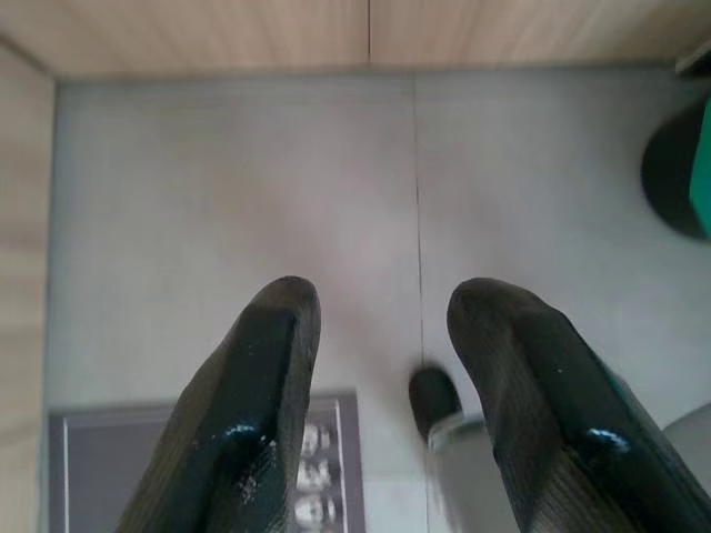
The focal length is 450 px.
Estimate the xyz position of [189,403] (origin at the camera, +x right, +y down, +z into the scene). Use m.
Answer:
(-0.023, 0.019, 0.062)

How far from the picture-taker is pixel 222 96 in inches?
28.29

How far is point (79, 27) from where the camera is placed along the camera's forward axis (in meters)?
0.61

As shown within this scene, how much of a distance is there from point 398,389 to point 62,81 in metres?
0.71

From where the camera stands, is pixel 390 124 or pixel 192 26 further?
pixel 390 124

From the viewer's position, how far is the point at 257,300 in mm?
81

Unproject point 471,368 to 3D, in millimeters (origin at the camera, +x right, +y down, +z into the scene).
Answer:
(24, 21, 93)

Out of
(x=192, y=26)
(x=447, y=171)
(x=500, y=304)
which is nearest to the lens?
(x=500, y=304)

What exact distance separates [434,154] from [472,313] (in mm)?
643

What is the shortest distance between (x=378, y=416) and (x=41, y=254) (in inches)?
22.21

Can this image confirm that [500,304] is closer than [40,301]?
Yes

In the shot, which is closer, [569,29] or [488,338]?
[488,338]

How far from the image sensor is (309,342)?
85mm

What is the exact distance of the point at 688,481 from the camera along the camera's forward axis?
0.182 ft

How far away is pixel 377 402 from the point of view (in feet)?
2.08

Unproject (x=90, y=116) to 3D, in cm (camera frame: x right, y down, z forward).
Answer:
(-43.1, -24.2, 71.4)

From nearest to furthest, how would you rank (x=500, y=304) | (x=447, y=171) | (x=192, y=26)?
(x=500, y=304) < (x=192, y=26) < (x=447, y=171)

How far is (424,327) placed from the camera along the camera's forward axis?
654 millimetres

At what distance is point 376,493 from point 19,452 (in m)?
0.50

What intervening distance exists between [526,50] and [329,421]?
62.2 centimetres

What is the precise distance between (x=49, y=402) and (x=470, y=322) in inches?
29.22

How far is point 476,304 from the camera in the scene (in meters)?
0.09

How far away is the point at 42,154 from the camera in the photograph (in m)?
0.69
